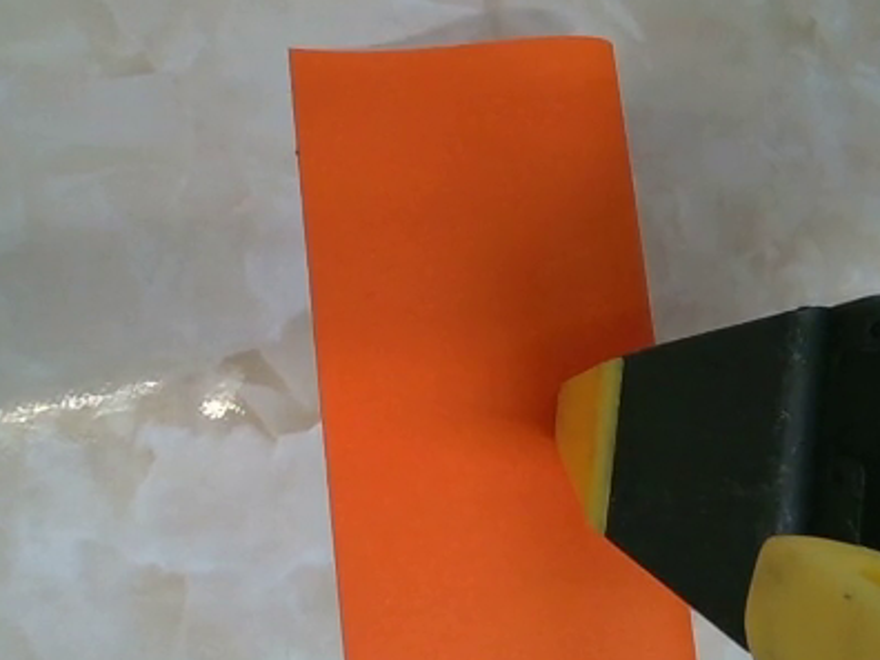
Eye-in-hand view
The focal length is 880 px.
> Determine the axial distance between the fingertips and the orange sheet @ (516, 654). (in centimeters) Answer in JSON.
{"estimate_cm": 7.8}
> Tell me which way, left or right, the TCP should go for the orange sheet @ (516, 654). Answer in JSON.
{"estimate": "right"}
